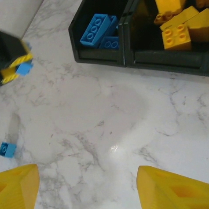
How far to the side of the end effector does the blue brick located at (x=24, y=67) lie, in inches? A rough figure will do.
5 in left
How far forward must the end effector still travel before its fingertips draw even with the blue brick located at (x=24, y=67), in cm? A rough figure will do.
25 cm
